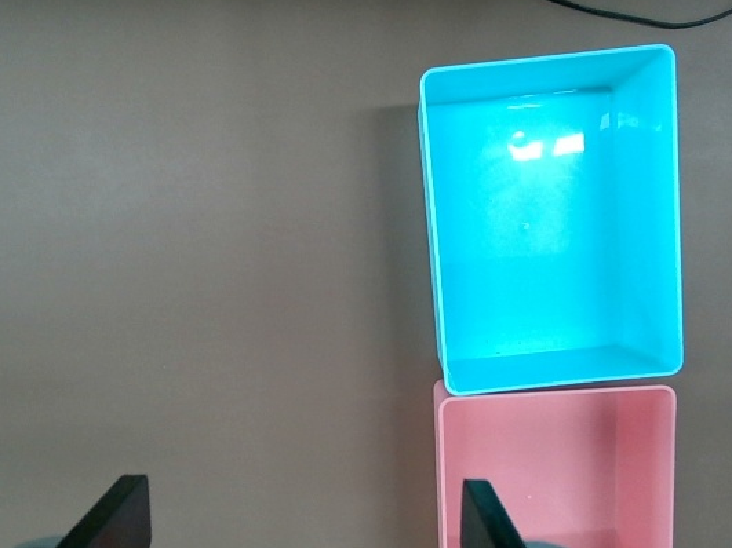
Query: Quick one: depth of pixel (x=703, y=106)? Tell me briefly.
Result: 24.4 inches from the camera.
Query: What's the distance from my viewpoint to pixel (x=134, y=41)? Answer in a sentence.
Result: It's 23.6 inches away.
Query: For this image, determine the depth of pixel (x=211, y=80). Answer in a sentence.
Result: The camera is 23.8 inches from pixel (x=211, y=80).
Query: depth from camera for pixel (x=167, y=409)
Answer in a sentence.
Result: It's roughly 24.7 inches from the lens.
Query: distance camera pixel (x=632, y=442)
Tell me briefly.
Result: Somewhere near 24.3 inches.
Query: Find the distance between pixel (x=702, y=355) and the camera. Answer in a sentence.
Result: I'd estimate 25.1 inches.
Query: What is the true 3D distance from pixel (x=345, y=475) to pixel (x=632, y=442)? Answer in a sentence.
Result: I get 13.3 inches.
